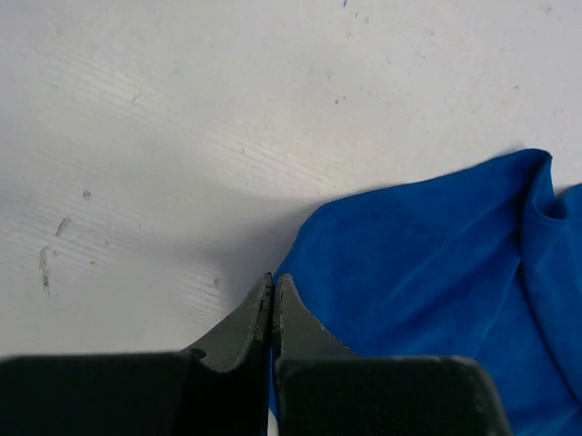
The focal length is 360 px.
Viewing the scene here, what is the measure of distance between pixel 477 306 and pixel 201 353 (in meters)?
0.271

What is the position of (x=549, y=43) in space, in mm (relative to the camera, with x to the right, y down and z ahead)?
(206, -145, 286)

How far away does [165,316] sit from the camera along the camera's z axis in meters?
0.223

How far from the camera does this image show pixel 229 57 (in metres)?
0.214

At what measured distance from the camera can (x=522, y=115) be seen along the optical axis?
288 millimetres

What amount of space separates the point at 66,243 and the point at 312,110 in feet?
0.556

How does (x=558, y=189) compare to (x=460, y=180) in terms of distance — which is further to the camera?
(x=558, y=189)

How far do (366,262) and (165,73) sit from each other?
18.1 centimetres

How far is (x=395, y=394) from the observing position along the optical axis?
3.1 centimetres

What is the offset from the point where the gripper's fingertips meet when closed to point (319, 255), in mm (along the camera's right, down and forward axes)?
(24, 0, 101)

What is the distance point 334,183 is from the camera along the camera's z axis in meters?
0.246

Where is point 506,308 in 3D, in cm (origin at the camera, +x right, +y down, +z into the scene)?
(18.3, 7.6, 30.6)

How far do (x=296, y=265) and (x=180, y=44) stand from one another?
0.153m

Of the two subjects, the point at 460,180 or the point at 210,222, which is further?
the point at 460,180

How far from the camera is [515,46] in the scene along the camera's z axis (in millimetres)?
277

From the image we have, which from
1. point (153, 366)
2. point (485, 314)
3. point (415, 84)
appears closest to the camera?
point (153, 366)

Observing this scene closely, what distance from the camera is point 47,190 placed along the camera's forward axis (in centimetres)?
19.5

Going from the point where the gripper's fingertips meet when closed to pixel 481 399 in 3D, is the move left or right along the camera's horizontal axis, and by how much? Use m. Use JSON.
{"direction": "right", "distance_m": 0.025}

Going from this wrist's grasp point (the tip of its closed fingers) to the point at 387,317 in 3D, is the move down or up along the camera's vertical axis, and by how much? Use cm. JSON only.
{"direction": "down", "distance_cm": 4.9}

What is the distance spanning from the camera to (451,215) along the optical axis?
0.269 metres

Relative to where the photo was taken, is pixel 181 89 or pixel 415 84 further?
pixel 415 84

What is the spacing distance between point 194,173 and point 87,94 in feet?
0.232

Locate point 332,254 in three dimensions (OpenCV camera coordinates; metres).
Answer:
(0.025, 0.024, 0.252)

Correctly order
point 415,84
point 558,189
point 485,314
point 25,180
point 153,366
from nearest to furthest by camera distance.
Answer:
point 153,366
point 25,180
point 415,84
point 485,314
point 558,189

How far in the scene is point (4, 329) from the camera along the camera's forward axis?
19.8 centimetres

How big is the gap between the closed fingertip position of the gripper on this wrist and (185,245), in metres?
0.096

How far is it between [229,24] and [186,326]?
0.621 ft
